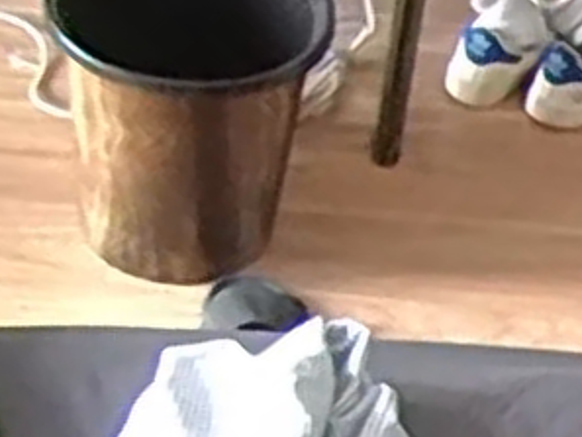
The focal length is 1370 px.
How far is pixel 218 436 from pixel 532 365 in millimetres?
222

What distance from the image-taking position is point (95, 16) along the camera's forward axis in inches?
52.16

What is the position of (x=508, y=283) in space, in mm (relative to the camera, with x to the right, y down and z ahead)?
(234, 70, 1472)

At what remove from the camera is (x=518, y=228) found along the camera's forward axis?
60.66 inches

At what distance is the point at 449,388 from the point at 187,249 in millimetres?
637

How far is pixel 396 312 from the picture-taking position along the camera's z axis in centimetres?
141.7

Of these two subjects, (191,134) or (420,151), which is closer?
(191,134)

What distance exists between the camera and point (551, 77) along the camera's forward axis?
1.611 metres

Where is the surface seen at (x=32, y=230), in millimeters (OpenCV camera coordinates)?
(-266, 12, 1430)

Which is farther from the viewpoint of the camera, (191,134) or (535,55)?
(535,55)

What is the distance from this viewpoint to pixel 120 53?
138.7cm

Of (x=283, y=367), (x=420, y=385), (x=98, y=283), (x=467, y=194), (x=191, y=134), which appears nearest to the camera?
(x=283, y=367)

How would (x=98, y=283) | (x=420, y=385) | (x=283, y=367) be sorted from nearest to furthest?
(x=283, y=367), (x=420, y=385), (x=98, y=283)

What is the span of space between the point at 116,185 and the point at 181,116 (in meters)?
0.107

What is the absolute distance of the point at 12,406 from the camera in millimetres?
711

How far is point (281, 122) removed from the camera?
1.341 meters

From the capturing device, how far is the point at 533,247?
1523mm

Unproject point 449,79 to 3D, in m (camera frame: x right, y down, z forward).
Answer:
(0.193, -0.170, 1.661)

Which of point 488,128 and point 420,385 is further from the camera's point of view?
point 488,128

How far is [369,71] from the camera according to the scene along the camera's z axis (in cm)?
169.1

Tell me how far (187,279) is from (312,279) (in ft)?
0.455

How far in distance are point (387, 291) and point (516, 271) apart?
0.155m

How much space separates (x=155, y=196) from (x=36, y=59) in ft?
1.414
